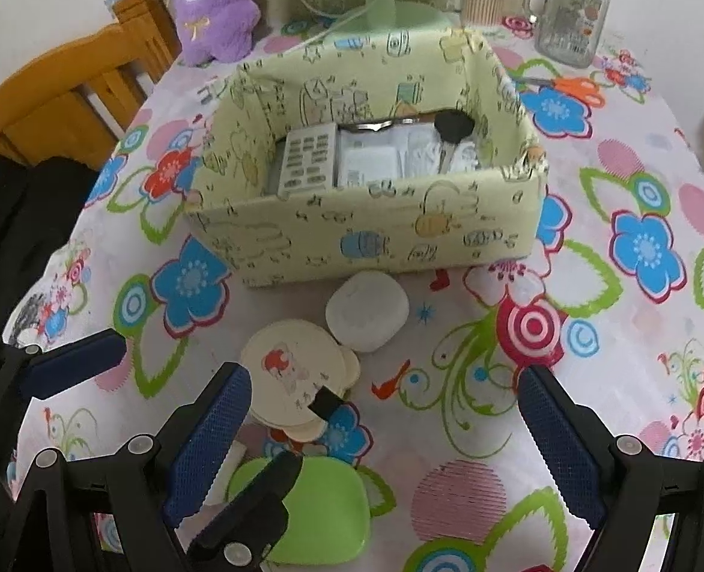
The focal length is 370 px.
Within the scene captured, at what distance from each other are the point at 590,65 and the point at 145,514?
1.733ft

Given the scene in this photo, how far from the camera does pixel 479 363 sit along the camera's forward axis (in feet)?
0.73

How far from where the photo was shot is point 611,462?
0.06 m

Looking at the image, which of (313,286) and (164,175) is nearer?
(313,286)

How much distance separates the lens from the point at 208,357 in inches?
10.12

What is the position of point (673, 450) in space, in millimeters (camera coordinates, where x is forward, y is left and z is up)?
(166, -220, -121)

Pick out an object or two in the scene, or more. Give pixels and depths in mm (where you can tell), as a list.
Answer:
- remote-like keypad (309, 160): 277 mm
- fabric box (387, 223): 192 mm
- round table (657, 193): 246 mm
- glass jar (576, 13)

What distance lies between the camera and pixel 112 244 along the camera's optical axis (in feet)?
1.06

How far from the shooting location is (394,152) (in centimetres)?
26.4

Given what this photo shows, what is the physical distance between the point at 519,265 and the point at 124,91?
739 millimetres

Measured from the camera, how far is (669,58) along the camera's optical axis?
36.1cm

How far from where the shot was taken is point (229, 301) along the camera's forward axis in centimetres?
27.2

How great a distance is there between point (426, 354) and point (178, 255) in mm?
223

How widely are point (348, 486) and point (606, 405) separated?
174 millimetres

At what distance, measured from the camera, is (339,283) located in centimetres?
26.2

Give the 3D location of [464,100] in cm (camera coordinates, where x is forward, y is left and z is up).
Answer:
(27.1, -9.2, 15.6)

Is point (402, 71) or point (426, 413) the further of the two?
point (402, 71)

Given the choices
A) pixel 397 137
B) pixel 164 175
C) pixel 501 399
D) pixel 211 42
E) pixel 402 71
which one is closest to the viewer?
pixel 501 399
